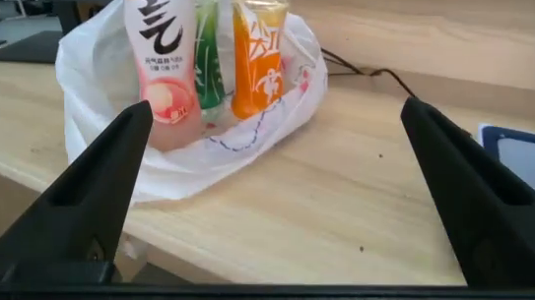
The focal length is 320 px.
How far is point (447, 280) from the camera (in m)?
0.232
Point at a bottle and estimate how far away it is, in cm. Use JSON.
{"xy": [160, 9], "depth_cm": 27.9}
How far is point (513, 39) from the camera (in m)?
0.520
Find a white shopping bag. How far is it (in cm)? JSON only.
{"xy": [96, 69], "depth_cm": 34.4}
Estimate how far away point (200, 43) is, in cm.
37.8
